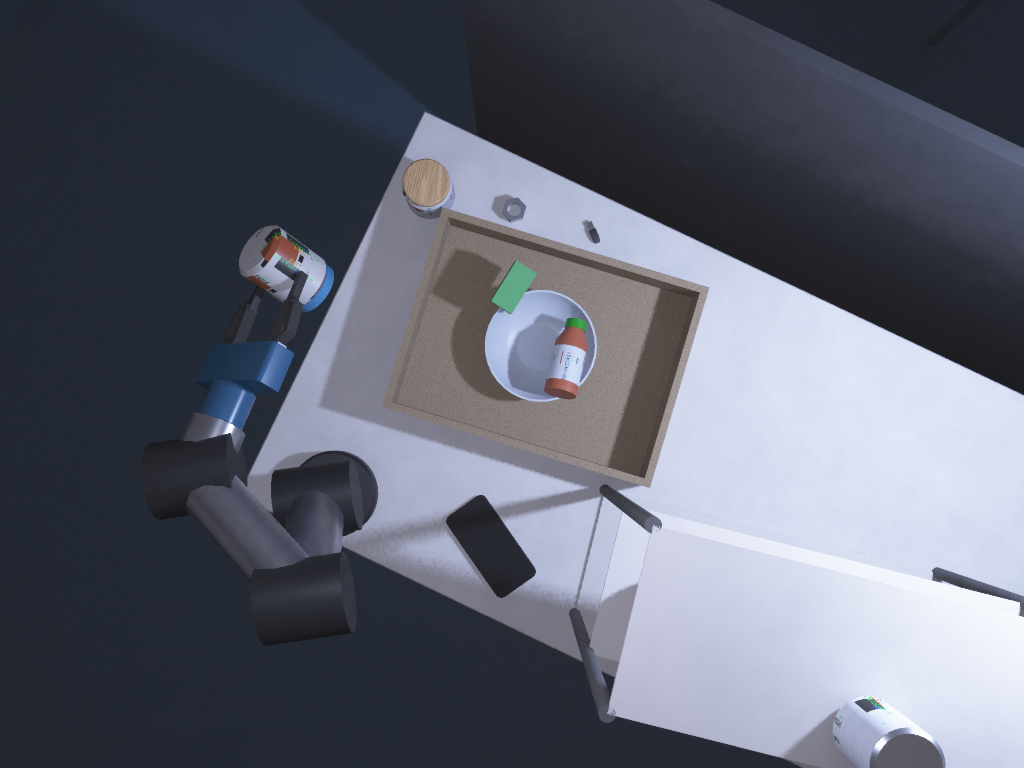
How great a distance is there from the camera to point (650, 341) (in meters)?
1.69

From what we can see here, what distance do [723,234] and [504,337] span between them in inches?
30.03

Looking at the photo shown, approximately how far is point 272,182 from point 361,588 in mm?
935

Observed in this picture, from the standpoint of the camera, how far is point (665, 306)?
168.7 centimetres

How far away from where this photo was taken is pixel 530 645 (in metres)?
2.51

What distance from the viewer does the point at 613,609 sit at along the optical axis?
138.4 cm

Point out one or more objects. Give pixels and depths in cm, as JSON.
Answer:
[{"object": "nut", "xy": [519, 204], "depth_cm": 167.9}, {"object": "bowl", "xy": [533, 342], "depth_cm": 168.1}]

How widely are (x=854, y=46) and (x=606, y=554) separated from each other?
1491mm

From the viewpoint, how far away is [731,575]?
43.33 inches

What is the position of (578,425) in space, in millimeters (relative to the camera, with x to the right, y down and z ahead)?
(99, 62, 1681)

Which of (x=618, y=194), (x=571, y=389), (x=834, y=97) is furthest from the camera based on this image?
(x=618, y=194)

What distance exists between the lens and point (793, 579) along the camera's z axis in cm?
110.0

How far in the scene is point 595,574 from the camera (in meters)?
1.67

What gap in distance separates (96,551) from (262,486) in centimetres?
102.7

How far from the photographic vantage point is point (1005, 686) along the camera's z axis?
1097 mm

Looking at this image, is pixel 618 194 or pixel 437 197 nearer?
pixel 437 197

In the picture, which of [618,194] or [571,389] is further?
[618,194]

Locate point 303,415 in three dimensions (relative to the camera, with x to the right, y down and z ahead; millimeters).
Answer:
(-312, 47, 1685)
